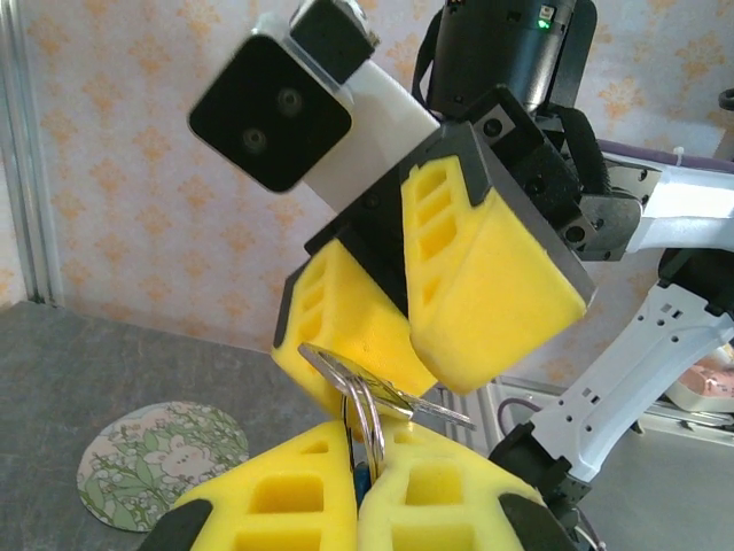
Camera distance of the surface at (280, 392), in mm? Its depth is about 657mm.
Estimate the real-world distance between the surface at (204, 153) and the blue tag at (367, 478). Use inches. Straight line: 27.1in.
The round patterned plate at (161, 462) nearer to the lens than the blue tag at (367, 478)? Nope
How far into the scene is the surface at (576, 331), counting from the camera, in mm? 737mm, roughly.
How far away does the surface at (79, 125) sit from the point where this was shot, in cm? Roughly 67.5cm.
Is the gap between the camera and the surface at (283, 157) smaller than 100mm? Nope
